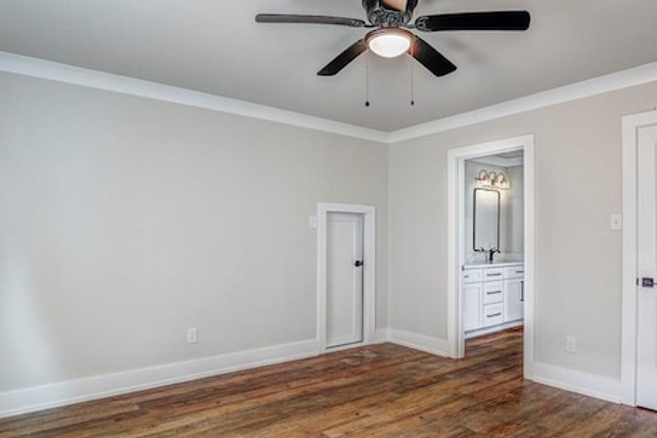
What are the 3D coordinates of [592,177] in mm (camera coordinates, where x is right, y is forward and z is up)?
(2211, 3652, 343)

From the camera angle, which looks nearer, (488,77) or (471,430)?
(471,430)

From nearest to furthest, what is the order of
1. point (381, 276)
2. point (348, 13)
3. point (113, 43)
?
1. point (348, 13)
2. point (113, 43)
3. point (381, 276)

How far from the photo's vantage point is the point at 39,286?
3.46m

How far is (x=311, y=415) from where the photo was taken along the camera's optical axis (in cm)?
323

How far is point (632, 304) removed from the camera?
337 cm

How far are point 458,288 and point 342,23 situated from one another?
340cm

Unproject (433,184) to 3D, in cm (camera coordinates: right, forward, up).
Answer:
(121, 506, 38)

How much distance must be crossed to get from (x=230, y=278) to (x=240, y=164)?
112 centimetres

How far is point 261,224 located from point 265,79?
1474 millimetres

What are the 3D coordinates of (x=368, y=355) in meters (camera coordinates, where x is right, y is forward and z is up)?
(0.44, 4.85, -1.51)

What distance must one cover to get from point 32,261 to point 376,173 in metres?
3.61

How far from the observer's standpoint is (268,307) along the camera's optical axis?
4.60 meters

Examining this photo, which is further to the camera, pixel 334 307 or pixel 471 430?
pixel 334 307

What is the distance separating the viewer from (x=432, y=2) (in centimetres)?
250

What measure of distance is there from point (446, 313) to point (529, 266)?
1.14 meters

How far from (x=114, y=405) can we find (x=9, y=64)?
2658mm

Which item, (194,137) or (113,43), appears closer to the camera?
(113,43)

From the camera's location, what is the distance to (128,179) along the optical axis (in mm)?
3891

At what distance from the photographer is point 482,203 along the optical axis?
680cm

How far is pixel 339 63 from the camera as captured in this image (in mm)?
2701

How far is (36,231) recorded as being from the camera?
11.4 ft

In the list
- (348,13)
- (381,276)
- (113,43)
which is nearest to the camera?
(348,13)
